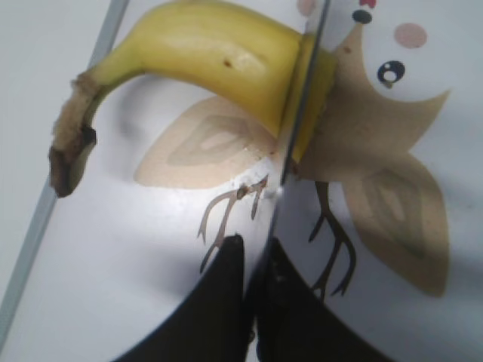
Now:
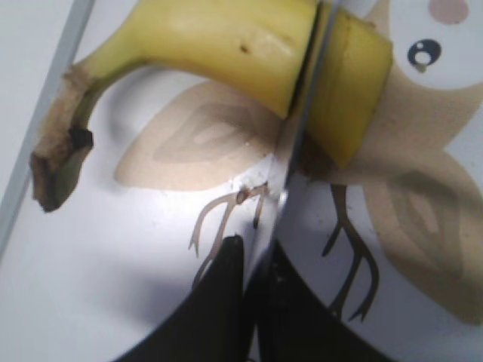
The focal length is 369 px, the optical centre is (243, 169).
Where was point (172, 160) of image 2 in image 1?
[183, 163]
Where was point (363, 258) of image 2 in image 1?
[342, 243]
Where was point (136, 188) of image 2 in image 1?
[152, 187]
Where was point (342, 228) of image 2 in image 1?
[325, 218]
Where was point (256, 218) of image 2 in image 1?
[254, 211]
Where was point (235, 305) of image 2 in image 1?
on the gripper
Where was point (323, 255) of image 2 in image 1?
[309, 241]
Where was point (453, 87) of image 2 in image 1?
[415, 100]
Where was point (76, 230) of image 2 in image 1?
[102, 223]
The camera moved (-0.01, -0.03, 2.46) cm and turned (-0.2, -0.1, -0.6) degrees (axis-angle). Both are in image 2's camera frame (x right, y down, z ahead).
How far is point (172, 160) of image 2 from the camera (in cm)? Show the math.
In image 1: (183, 163)
Lens distortion: small
Without the rotation = (183, 163) rotated by (0.2, 0.1, 0.6) degrees = (184, 161)
Disparity in x = 184 - 172 = 12 px
Pixels from centre = 184 - 243 = -59 px
Depth = (focal length * move right - pixels from centre * move ahead) / disparity = (369 * (-0.01) - (-59) * 2.46) / 12 = (-3.69 - (-145.14)) / 12 = 141.45 / 12 = 11.8 cm
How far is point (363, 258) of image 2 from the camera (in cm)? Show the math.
In image 1: (342, 243)
Lens distortion: small
Without the rotation = (342, 243) rotated by (0.2, 0.1, 0.6) degrees = (342, 243)
Disparity in x = 342 - 363 = -21 px
Pixels from centre = 342 - 243 = 99 px
Depth = (focal length * move right - pixels from centre * move ahead) / disparity = (369 * (-0.01) - 99 * 2.46) / (-21) = (-3.69 - 243.54) / (-21) = -247.23 / (-21) = 11.8 cm
